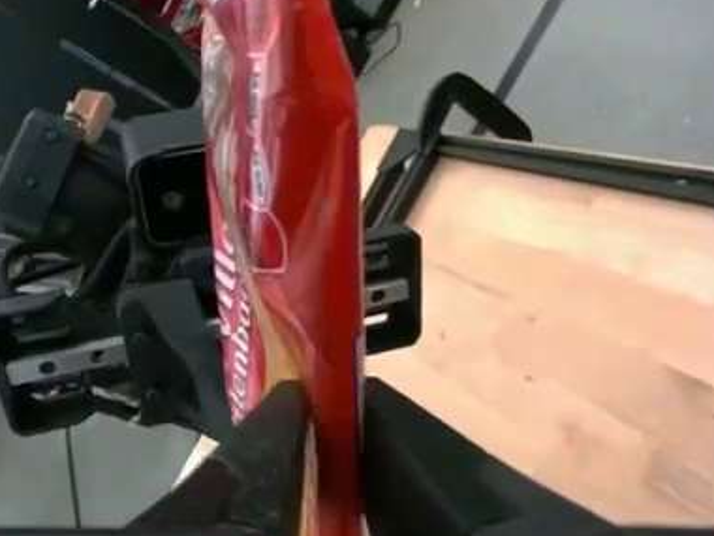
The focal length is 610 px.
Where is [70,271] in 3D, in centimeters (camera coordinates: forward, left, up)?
(29.1, 14.6, -0.2)

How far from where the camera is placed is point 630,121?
163.2cm

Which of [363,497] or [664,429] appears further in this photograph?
[664,429]

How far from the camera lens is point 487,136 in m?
0.663

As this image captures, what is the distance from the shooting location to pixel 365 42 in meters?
2.905

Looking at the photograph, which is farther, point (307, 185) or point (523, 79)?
point (523, 79)

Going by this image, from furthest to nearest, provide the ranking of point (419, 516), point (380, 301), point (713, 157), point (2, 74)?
point (2, 74) > point (713, 157) > point (380, 301) > point (419, 516)

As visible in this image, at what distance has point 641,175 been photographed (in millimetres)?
507

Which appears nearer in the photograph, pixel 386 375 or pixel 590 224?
pixel 590 224

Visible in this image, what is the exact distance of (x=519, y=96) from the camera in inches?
78.08

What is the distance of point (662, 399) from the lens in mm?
433

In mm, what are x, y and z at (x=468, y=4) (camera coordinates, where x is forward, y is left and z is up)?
(2413, -404, 984)

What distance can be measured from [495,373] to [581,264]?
0.372ft

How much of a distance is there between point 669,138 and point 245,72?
5.337 feet

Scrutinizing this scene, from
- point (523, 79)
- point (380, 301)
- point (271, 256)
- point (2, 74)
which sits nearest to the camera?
point (271, 256)

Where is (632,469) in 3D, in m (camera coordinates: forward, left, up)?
(0.426, -0.180, -0.134)

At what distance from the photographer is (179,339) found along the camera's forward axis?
20.8 centimetres

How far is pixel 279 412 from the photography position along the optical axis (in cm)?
8.6

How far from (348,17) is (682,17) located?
159.3 centimetres

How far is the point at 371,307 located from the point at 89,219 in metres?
0.145

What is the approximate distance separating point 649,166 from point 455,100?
0.844 feet

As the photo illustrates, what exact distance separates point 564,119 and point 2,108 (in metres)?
3.350

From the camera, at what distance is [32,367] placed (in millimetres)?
216
